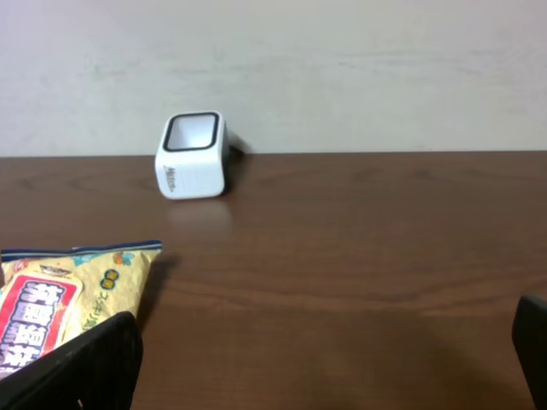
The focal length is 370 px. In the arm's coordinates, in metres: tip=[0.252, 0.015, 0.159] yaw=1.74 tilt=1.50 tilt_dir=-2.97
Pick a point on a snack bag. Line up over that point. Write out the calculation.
Snack bag: at (67, 288)
Going straight down, the gripper lands: below the image
Error right in the image ≈ -0.210 m
Error up in the image ≈ 0.162 m
Image right, in the arm's axes = (cos(yaw), sin(yaw)) = (cos(1.74), sin(1.74)) = (-0.168, 0.986)
Image up, in the arm's axes = (-sin(yaw), cos(yaw)) = (-0.986, -0.168)
Move = error right × image right + error up × image up = -0.210 × (-0.168, 0.986) + 0.162 × (-0.986, -0.168) = (-0.124, -0.234) m
New position = tip + move = (0.252, 0.015) + (-0.124, -0.234) = (0.128, -0.219) m
Distance to move = √((-0.124)² + (-0.234)²) = 0.265 m
Already lined up (within 0.02 m)? 0.265 ≥ 0.02, so no
